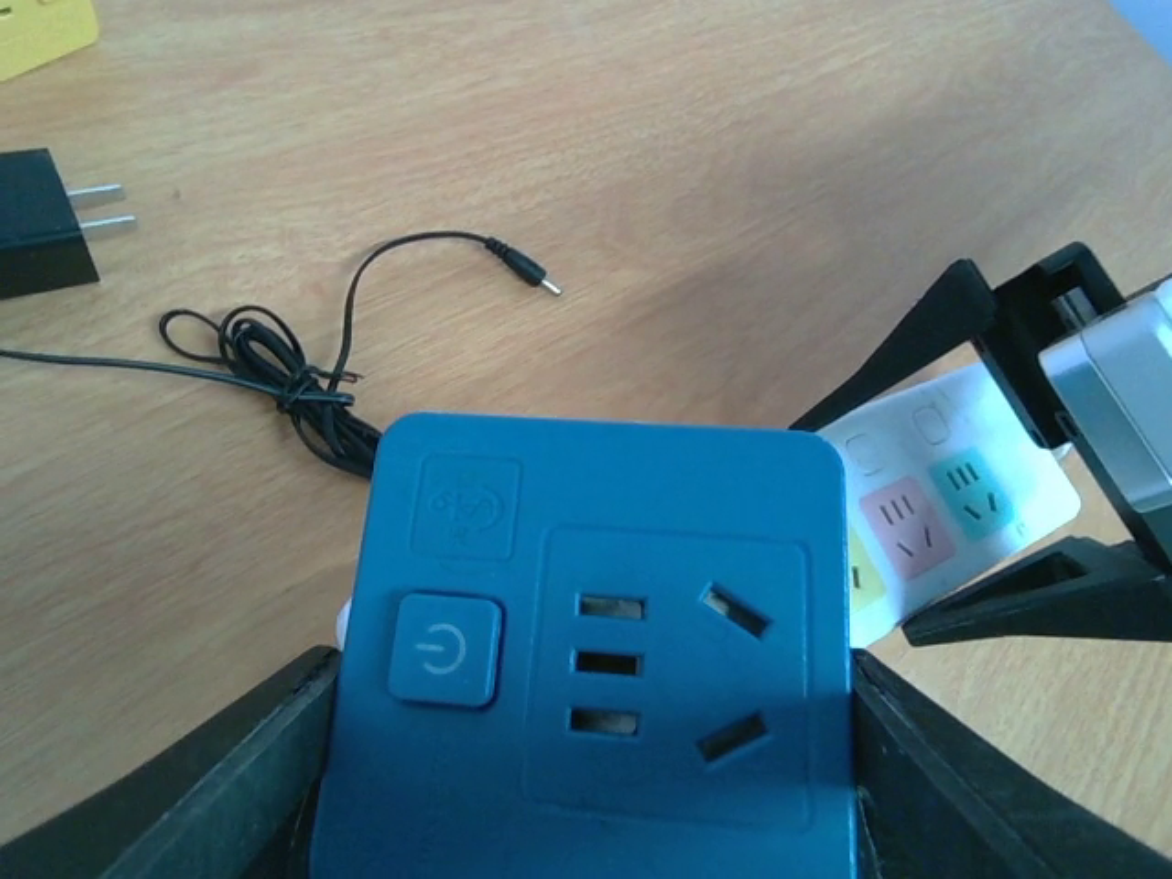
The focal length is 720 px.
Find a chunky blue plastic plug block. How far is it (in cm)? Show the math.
Location: (605, 552)
Opposite edges: (347, 646), (846, 646)
Size in pixels = 846 − 347 = 499 px
Physical size ≈ 5.7 cm
Depth = focal length × physical size / size in pixels = 720 × 5.7 / 499 = 8.2 cm
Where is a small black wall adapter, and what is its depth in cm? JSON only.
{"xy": [37, 229], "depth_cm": 20.3}
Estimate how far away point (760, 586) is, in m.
0.082
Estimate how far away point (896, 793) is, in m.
0.073
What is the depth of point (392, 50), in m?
0.315
